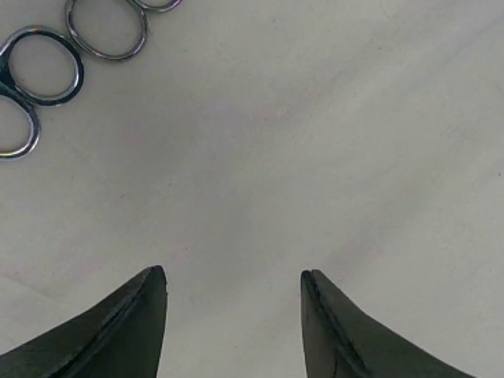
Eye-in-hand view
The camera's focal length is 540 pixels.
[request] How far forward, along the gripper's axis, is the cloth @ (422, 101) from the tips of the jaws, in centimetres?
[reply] 11.3 centimetres along the approach axis.
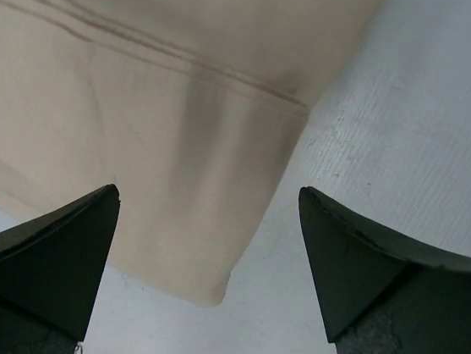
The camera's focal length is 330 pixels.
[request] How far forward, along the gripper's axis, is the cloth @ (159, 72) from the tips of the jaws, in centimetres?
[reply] 12.7 centimetres along the approach axis.
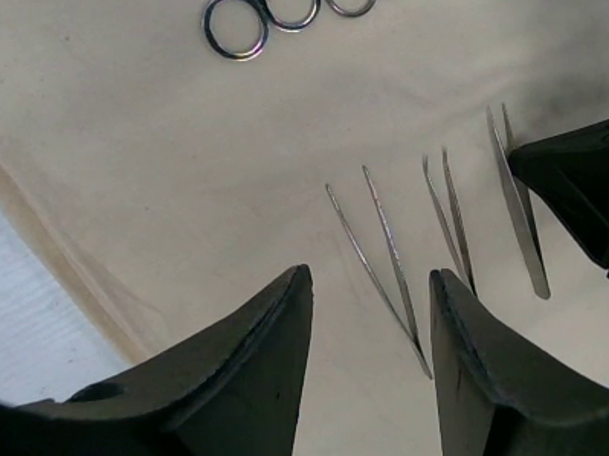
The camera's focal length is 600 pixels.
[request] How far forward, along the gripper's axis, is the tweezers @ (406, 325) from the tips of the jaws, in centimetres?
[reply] 8.4 centimetres along the approach axis.
